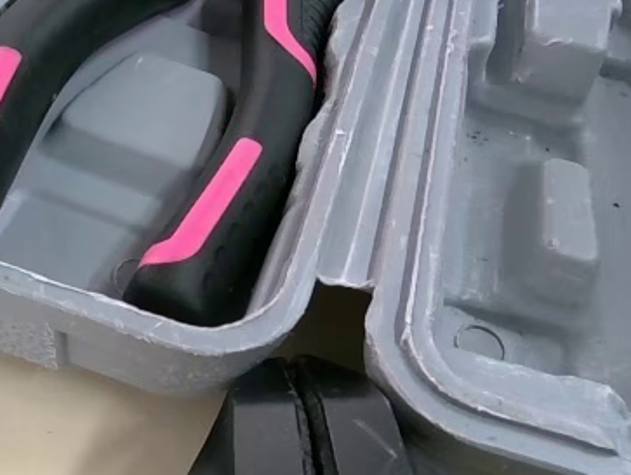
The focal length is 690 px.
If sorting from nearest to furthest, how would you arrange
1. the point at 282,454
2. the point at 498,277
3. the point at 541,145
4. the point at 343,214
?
the point at 282,454, the point at 343,214, the point at 498,277, the point at 541,145

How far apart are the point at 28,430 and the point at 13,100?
0.05 meters

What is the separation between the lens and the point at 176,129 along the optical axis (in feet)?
0.37

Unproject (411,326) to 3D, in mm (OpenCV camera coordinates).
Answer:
(11, 11, 81)

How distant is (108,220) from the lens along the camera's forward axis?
0.10 meters

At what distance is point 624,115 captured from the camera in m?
0.15

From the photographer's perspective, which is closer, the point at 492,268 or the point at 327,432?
the point at 327,432

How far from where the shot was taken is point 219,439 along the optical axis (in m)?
0.07

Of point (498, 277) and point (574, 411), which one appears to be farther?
point (498, 277)

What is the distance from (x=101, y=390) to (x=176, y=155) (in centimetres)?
4.0

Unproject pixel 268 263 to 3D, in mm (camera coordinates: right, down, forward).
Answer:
(-6, 4, 90)

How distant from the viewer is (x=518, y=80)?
5.62 inches

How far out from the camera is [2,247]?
0.10m

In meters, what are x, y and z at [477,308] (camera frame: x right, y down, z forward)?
(0.025, 0.011, 0.109)

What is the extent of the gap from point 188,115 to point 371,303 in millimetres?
51

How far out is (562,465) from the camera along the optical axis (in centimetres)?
7.6

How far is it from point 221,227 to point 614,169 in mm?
82

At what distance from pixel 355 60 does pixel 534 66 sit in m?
0.04

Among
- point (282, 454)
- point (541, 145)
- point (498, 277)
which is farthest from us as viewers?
point (541, 145)

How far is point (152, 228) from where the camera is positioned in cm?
10.6

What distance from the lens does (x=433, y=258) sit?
0.09m

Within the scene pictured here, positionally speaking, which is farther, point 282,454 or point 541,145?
point 541,145
